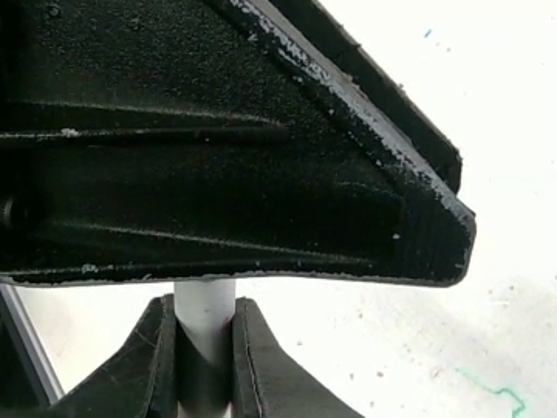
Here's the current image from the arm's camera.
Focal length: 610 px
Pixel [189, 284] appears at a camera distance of 0.121 m.
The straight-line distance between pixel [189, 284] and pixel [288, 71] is 0.053 m.
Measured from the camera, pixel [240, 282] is 0.390 m away.
